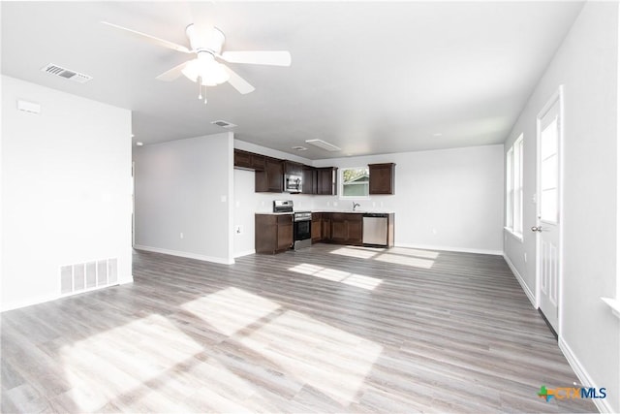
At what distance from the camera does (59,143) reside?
138 inches

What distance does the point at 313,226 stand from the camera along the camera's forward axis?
7902 mm

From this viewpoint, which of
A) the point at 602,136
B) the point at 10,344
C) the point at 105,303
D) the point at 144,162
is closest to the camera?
the point at 602,136

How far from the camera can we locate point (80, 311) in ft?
10.0

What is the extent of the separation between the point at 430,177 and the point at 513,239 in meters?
2.80

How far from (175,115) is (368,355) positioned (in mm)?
4262

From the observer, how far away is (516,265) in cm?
444

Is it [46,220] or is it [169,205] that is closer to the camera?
[46,220]

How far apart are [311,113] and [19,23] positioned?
308 centimetres

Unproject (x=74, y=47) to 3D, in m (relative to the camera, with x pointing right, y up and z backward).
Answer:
(-2.09, 1.41, -2.47)

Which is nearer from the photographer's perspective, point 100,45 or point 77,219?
point 100,45

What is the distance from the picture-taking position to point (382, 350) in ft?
7.44

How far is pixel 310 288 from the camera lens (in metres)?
3.88

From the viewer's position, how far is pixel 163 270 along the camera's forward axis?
4.87 meters

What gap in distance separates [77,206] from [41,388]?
256cm

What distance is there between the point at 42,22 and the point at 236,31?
4.81 ft

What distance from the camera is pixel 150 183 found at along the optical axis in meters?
6.66

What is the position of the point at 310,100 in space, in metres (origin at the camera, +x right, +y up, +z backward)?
(0.01, 1.40, -3.68)

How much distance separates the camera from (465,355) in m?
2.19

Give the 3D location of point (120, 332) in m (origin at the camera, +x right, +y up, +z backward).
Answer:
(-1.74, -1.15, -2.57)

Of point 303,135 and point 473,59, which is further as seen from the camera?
point 303,135

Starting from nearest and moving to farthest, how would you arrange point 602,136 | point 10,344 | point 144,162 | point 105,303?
point 602,136
point 10,344
point 105,303
point 144,162

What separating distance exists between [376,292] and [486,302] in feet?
4.26
